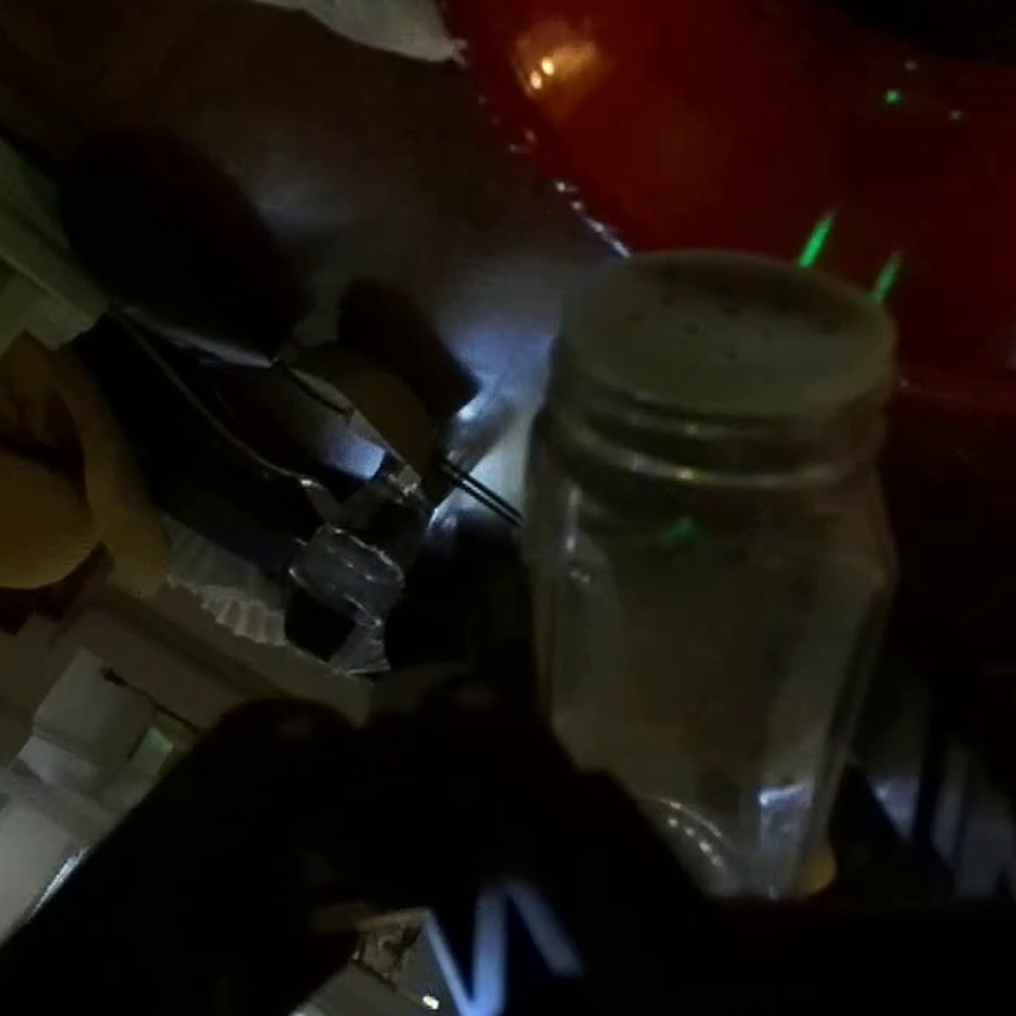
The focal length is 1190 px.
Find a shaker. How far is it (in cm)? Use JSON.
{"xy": [718, 519], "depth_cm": 13.7}
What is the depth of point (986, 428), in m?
0.294
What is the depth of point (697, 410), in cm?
13.1
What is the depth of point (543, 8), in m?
0.190
